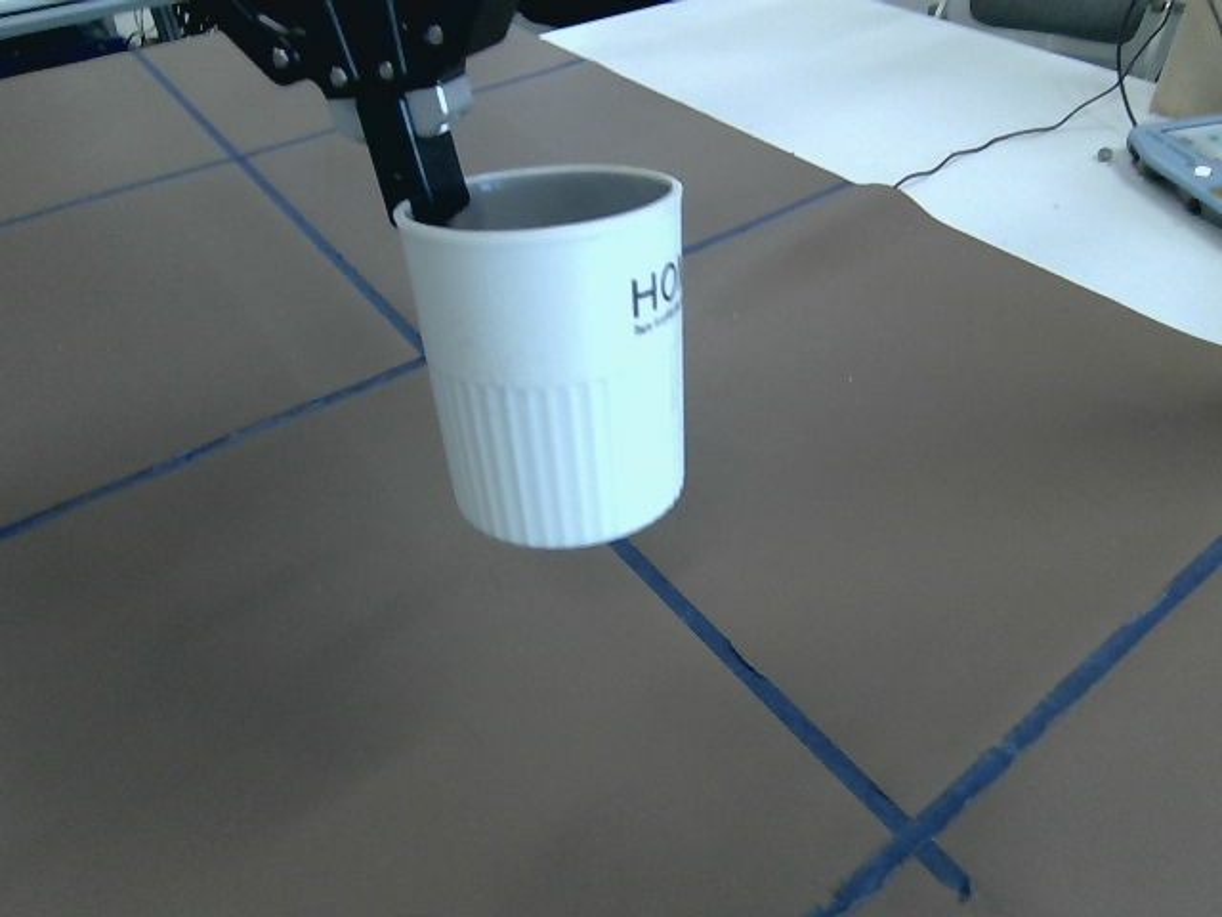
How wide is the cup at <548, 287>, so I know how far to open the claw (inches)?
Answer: 3.2 in
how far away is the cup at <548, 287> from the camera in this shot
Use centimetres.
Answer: 25.6 cm
